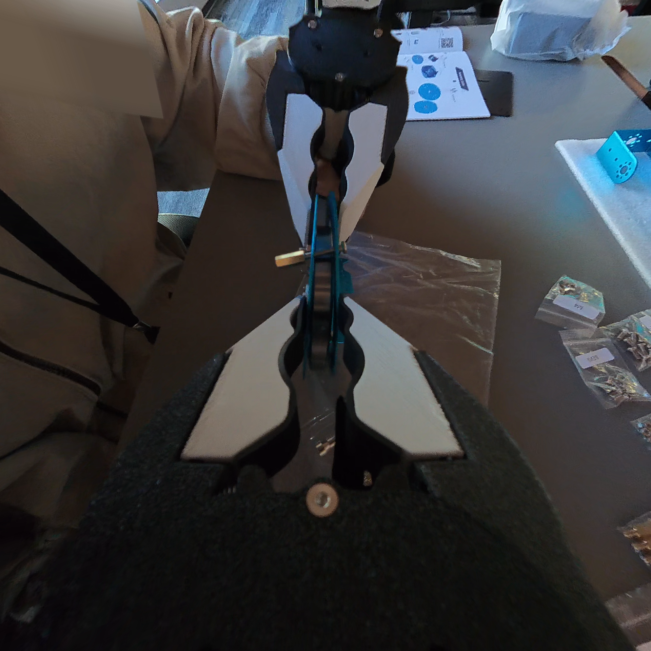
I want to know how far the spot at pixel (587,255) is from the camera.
approximately 26.3cm
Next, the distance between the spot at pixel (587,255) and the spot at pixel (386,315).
approximately 20.7cm
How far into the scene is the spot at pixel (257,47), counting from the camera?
approximately 26.8cm
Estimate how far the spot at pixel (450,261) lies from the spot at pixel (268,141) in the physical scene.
approximately 24.2cm
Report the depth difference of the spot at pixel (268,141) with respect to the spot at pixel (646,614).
approximately 16.4cm
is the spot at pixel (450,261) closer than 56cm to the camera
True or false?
true
